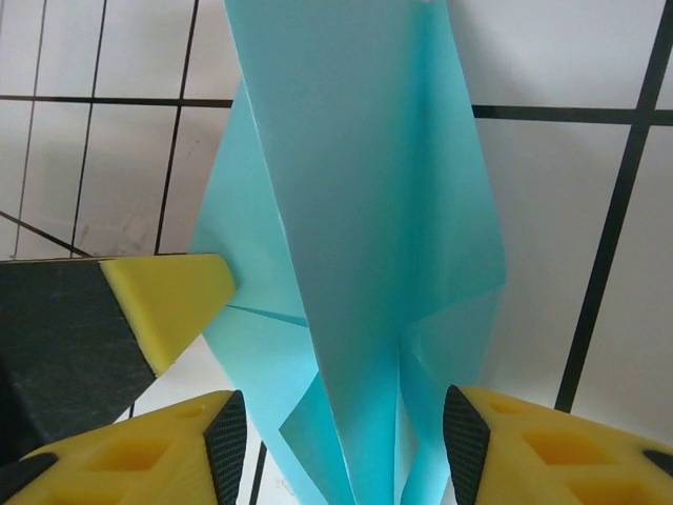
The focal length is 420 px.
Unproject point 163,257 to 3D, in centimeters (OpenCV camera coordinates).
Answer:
(-5.1, 0.0, 12.3)

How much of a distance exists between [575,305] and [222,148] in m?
0.156

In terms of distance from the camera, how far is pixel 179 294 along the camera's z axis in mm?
125

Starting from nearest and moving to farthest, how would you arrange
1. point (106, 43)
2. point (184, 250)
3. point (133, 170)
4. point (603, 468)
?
point (603, 468) < point (184, 250) < point (133, 170) < point (106, 43)

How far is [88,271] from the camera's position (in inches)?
4.27

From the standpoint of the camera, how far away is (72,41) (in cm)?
29.2

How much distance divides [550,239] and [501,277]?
17 mm

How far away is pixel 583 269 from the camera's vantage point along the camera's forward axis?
0.361 ft

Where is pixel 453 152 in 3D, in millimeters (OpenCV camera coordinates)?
(36, -32, 127)

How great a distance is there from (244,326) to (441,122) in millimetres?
109

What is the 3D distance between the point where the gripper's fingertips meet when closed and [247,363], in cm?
9.0

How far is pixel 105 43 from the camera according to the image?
0.865 feet

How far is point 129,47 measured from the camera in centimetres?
24.7

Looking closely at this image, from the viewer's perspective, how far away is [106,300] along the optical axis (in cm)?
11.0

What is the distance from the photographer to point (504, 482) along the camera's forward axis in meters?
0.063

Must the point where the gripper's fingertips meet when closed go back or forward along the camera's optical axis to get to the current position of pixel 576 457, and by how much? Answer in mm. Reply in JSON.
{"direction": "back", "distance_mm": 25}

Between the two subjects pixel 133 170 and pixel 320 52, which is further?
pixel 133 170

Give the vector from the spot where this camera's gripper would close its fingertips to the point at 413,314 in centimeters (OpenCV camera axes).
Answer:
(2.3, -1.6, 4.0)

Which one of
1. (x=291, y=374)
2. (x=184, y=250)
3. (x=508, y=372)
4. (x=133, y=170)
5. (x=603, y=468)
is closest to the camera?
(x=603, y=468)

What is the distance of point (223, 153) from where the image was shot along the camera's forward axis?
191 millimetres

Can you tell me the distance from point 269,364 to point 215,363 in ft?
0.131

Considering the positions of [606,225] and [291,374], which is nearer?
[606,225]

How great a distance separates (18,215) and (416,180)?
14.17 inches

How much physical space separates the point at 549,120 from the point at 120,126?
238mm

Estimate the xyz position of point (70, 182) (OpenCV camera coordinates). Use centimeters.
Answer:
(-18.5, -5.2, 28.7)

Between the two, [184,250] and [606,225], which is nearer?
[606,225]

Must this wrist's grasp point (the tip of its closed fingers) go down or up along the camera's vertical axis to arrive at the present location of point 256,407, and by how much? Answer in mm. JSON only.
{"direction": "down", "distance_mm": 29}
